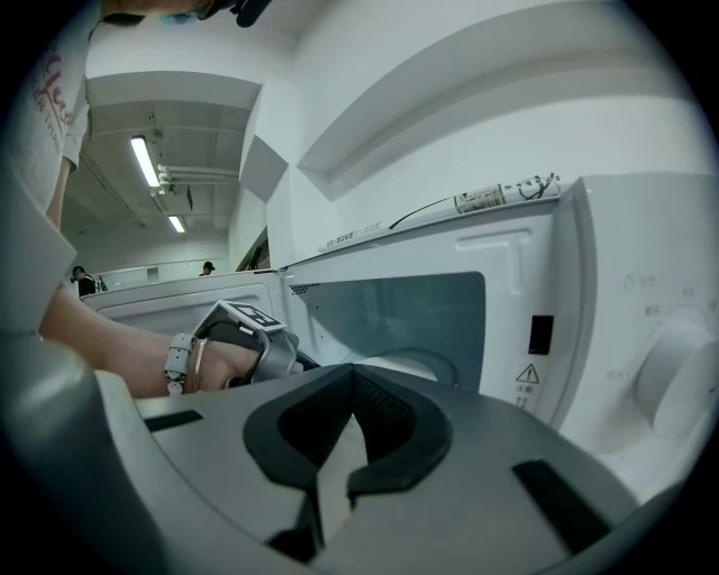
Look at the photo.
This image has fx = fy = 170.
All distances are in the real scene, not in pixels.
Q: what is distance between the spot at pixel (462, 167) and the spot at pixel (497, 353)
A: Roughly 45.0 cm in a straight line.
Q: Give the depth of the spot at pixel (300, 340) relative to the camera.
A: Estimated at 29.6 cm.
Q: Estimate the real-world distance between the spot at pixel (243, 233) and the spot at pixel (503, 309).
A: Best guess: 262.2 cm.
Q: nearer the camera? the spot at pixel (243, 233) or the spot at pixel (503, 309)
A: It's the spot at pixel (503, 309).
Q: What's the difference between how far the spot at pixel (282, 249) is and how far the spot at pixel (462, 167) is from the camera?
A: By about 39.2 cm.
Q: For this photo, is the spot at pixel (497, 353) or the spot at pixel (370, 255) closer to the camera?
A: The spot at pixel (497, 353) is closer to the camera.
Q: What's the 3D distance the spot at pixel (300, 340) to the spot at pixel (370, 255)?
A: I'd say 23.2 cm.
